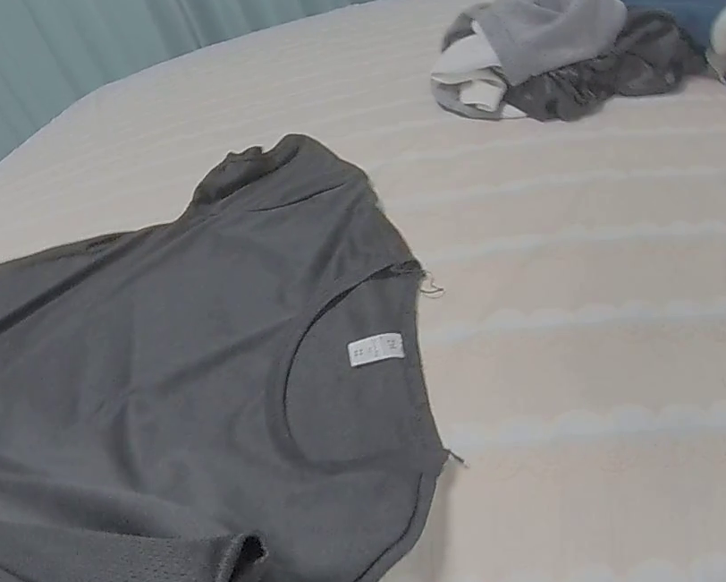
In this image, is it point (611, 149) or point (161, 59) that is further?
point (161, 59)

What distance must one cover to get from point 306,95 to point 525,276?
510mm

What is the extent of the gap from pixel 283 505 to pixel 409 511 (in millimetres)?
58

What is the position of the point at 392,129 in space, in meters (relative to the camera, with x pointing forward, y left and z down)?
(0.525, -0.038, -0.177)

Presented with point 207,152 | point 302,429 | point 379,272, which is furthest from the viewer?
point 207,152

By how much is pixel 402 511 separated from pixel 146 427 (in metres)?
0.164

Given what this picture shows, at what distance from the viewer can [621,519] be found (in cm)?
19.0

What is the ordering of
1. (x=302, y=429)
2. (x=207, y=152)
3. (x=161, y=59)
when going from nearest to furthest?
(x=302, y=429), (x=207, y=152), (x=161, y=59)

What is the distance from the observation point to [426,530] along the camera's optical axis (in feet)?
0.659

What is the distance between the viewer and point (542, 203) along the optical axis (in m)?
0.376

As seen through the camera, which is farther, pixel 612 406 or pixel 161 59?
pixel 161 59

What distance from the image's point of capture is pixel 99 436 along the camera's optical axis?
0.254 meters

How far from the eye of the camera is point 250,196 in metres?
0.459

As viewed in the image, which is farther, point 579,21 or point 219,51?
point 219,51

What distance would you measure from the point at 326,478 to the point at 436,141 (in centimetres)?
37.3

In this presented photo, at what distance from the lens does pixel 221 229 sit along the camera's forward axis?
42.4 cm

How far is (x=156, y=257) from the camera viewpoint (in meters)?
0.411

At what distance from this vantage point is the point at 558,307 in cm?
29.2

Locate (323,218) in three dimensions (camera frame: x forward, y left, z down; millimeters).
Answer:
(401, 32, -61)

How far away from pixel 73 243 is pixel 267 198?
252 mm

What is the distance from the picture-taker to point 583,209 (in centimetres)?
36.2

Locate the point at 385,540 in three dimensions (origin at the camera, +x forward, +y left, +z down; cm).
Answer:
(18.7, -1.5, 10.5)

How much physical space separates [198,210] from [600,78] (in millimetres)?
456
